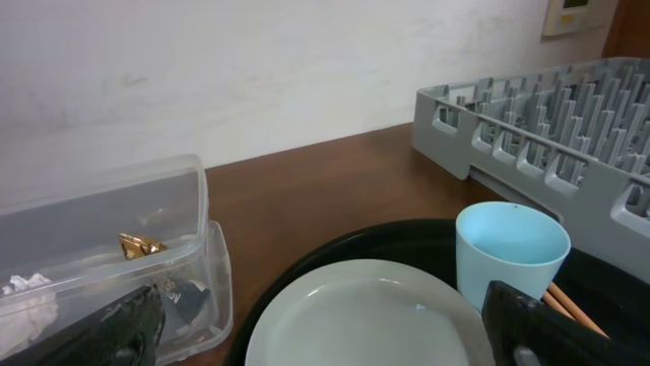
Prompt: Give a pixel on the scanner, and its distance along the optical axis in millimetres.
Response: I'd need a view that shows the scanner, and this one doesn't.

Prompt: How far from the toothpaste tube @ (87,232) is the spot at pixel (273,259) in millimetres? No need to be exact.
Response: The camera can't see the toothpaste tube from here.

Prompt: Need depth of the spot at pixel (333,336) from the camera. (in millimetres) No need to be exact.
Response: The depth is 280 mm.

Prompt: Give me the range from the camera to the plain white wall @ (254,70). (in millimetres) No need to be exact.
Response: It's about 569 mm away.

